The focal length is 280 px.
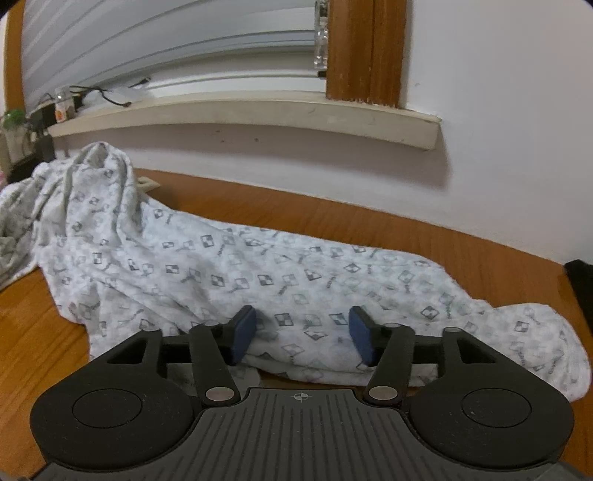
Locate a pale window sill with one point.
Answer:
[259,111]

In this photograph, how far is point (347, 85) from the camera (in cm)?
22.4

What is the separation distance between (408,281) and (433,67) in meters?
0.194

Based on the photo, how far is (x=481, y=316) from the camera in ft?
0.429

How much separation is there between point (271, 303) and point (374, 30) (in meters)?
0.243

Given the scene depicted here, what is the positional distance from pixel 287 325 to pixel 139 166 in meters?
0.410

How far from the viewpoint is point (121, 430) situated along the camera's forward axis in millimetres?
37

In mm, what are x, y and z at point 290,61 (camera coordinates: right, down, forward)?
(-20, -261, 320)

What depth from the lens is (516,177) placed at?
0.212m

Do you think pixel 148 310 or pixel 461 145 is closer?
pixel 148 310

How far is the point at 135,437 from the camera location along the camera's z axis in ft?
0.120

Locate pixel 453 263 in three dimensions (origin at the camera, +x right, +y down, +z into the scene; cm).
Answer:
(13.2, 1.2, 22.3)

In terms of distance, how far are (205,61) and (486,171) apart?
1.400 feet

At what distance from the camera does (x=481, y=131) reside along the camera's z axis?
0.207 metres

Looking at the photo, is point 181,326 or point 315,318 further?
point 315,318

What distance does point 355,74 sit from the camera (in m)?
0.215

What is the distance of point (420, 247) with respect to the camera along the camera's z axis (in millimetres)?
241

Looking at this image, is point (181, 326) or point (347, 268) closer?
point (181, 326)
